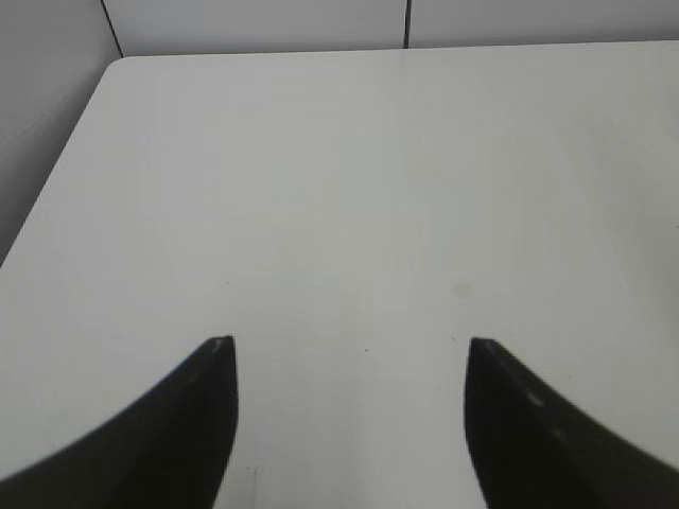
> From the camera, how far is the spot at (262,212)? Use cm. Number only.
48.5
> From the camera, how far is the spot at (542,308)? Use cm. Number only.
40.3
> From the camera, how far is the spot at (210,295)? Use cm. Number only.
42.4
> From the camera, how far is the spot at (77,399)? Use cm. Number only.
36.7
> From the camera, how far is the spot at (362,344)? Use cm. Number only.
38.8
